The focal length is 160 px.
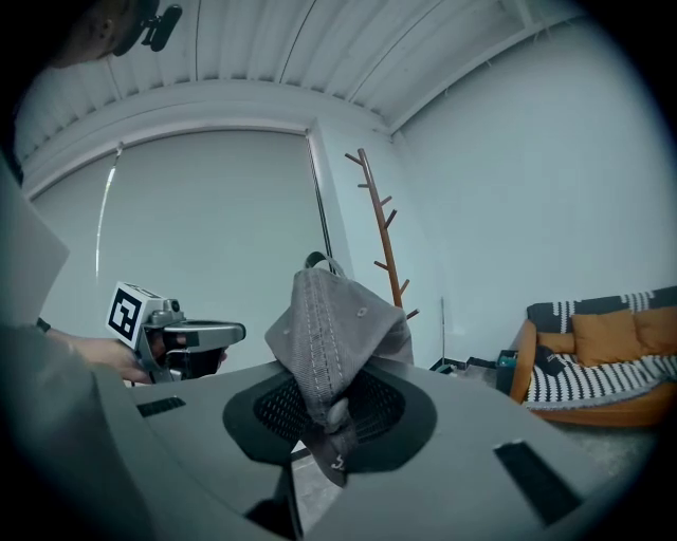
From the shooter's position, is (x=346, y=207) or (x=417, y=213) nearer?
(x=346, y=207)

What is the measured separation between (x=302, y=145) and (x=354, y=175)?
578 millimetres

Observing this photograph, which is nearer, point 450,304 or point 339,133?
point 339,133

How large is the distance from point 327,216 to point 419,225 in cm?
89.9

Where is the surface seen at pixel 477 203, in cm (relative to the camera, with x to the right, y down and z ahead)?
(111.9, -54.4, 99.6)

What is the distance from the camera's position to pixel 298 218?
3.640 ft

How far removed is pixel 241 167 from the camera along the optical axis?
938mm

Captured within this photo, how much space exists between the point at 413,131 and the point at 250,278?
206.4 centimetres

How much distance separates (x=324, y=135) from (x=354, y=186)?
1.672 feet

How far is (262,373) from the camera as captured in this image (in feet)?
0.231

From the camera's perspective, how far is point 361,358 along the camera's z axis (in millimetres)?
84

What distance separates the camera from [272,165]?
3.423 ft

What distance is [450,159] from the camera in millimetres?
1085

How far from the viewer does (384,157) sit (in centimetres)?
134.9

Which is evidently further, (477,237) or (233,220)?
(477,237)

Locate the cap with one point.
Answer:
(333, 338)

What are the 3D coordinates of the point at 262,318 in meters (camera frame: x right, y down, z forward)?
(-0.483, 0.305, 0.935)

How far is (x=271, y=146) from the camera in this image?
3.427 feet
